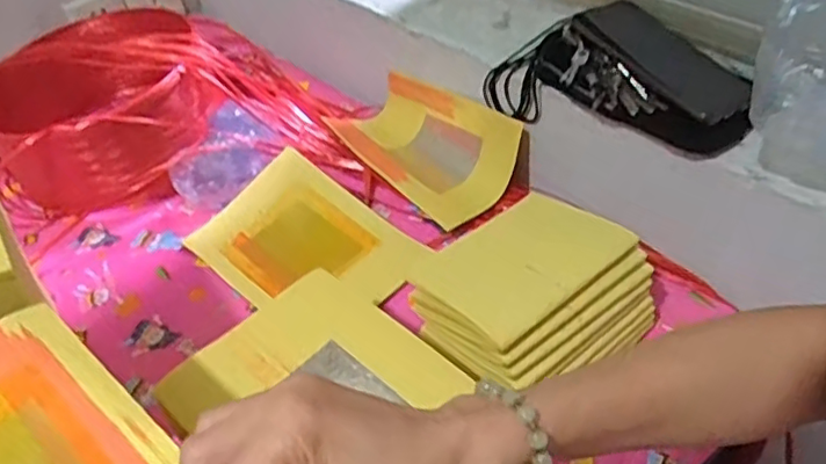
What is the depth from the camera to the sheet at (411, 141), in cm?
79.0
